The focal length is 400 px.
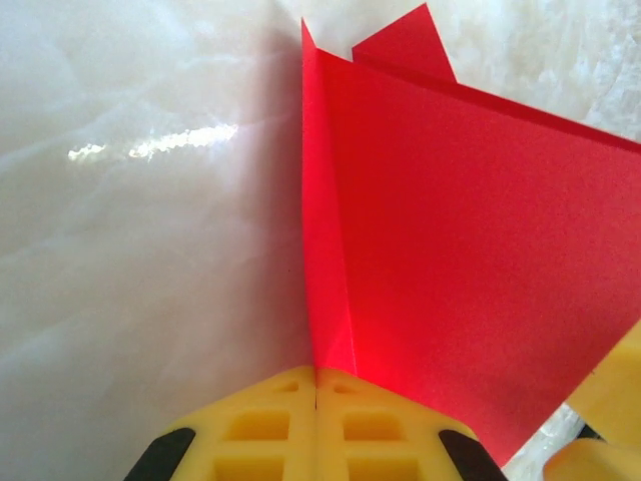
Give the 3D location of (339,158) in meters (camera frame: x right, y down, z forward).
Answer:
(0.006, -0.020, 0.091)

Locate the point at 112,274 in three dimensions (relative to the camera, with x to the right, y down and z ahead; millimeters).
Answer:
(-37, 6, 73)

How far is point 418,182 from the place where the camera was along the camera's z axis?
0.276ft

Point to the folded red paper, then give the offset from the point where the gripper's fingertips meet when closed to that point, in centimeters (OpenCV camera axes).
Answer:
(451, 231), offset (2.9, -3.7, -0.9)

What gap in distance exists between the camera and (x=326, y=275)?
97 millimetres

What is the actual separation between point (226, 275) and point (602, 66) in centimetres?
23.5

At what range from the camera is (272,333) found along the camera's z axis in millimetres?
99

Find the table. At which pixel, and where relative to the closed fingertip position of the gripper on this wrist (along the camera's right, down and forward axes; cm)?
(130, 251), offset (-3.5, -3.3, -2.0)

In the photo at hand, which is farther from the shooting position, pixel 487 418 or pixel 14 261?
pixel 487 418

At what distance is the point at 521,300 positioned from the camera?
0.09 m

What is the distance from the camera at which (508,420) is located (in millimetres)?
97

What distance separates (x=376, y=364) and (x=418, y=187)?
48 millimetres

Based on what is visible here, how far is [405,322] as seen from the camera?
0.10m

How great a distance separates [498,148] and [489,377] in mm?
54

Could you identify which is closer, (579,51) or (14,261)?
(14,261)

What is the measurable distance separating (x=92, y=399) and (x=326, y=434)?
0.149 feet

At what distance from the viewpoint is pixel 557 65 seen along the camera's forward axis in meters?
0.17

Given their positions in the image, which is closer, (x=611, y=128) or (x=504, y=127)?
(x=504, y=127)

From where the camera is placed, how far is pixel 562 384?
0.295ft
